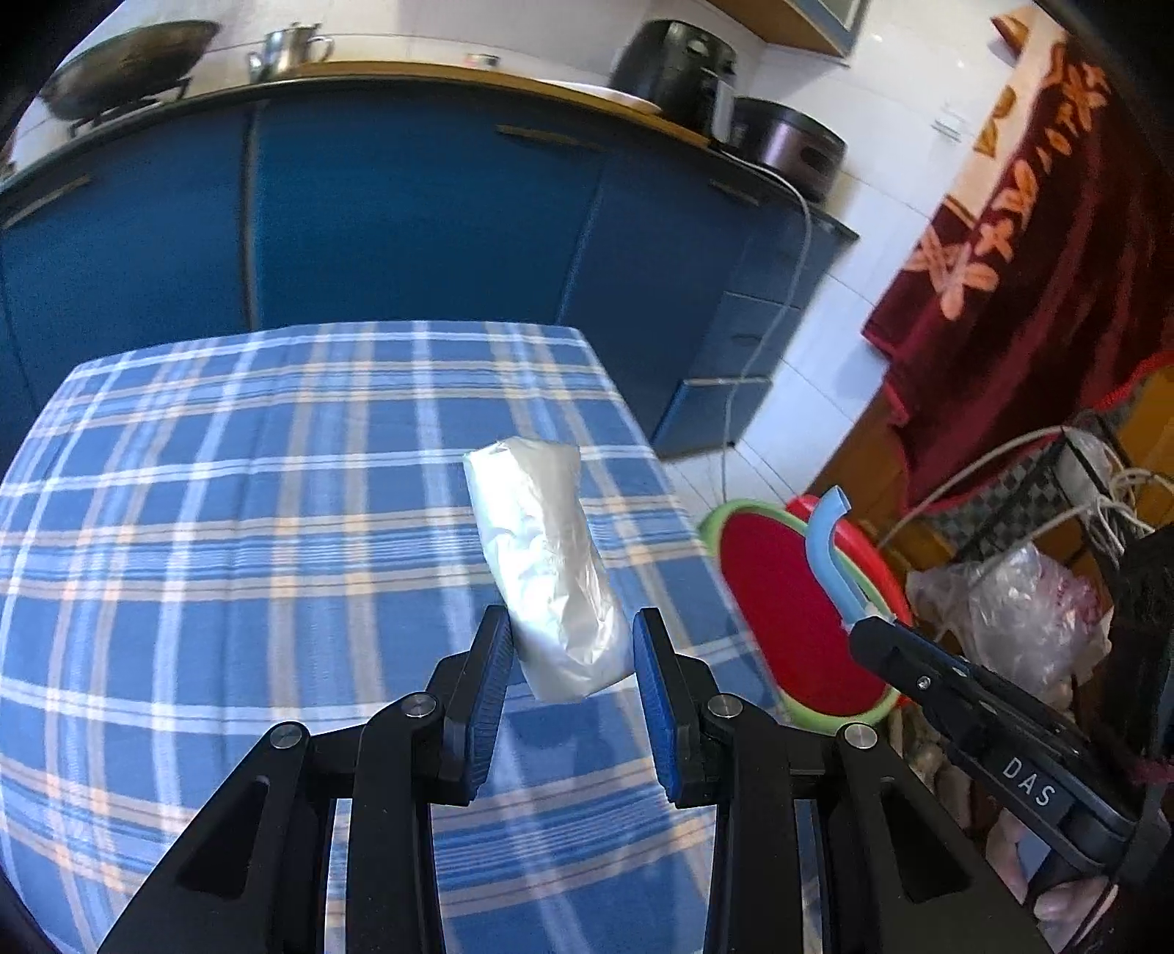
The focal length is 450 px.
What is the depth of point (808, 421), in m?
1.157
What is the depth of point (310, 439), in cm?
24.9
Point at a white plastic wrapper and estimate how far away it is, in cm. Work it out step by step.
Pixel: (572, 637)
Endpoints: (512, 437), (586, 695)
Span in the image = √((586 − 512)² + (695 − 437)²) = 268 px
True span ≈ 7.1 cm
Distance from the camera = focal length × true span / span in the image = 450 × 7.1 / 268 = 11.9 cm
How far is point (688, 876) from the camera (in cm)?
14.2
